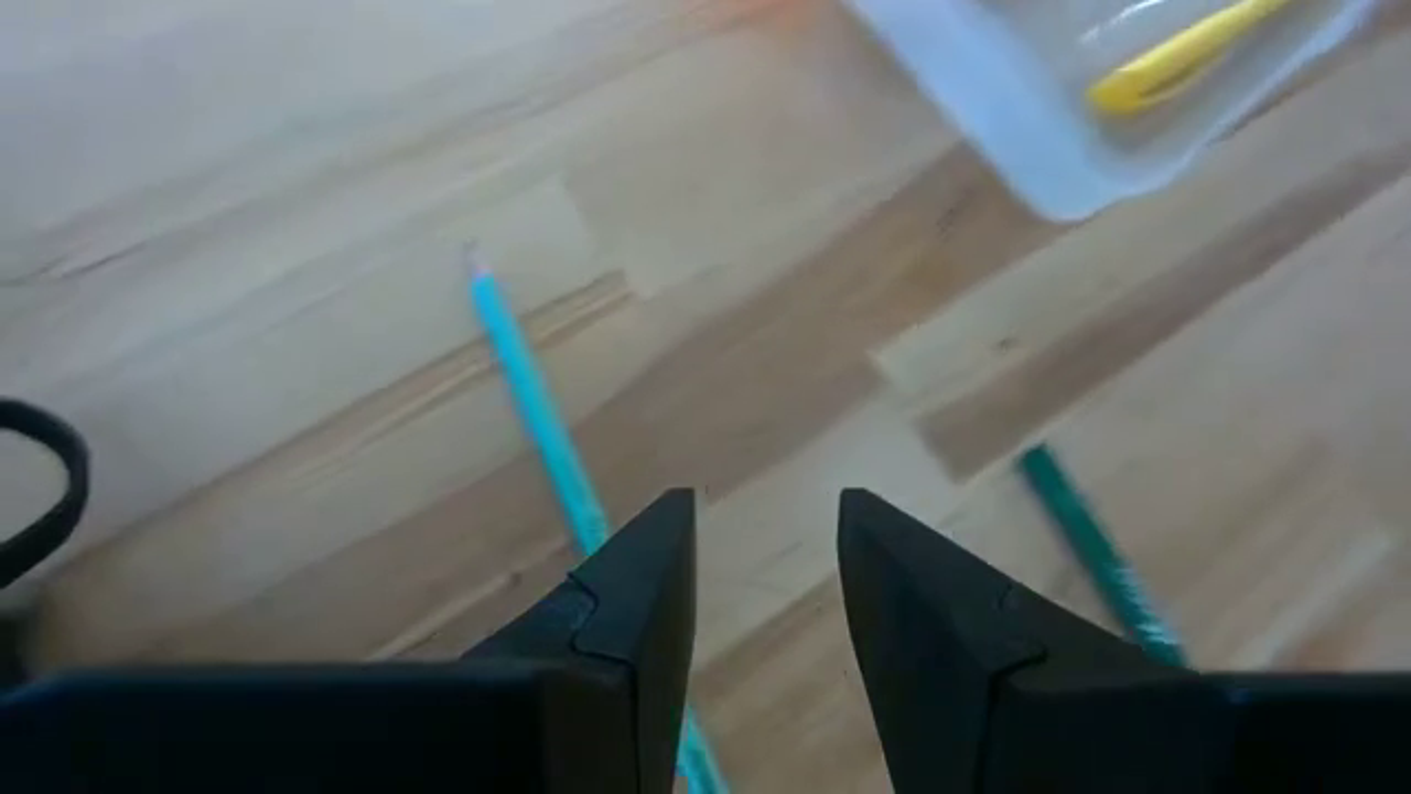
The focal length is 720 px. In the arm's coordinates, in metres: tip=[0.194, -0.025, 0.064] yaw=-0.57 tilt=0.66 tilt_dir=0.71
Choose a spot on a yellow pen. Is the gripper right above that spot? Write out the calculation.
Yellow pen: at (1162, 69)
Spot straight below the gripper: (687, 560)
Error right in the picture ≈ 0.159 m
Error up in the picture ≈ 0.164 m
Picture right, in the arm's axes = (cos(yaw), sin(yaw)) = (cos(-0.57), sin(-0.57)) = (0.842, -0.540)
Picture up, in the arm's axes = (-sin(yaw), cos(yaw)) = (0.540, 0.842)
Move = error right · picture right + error up · picture up = 0.159 · (0.842, -0.540) + 0.164 · (0.540, 0.842) = (0.222, 0.052) m
Target = tip + move = (0.194, -0.025) + (0.222, 0.052) = (0.416, 0.027) m
Distance to move = √(0.222² + 0.052²) = 0.228 m
Lined up (within 0.02 m)? 0.228 ≥ 0.02, so no
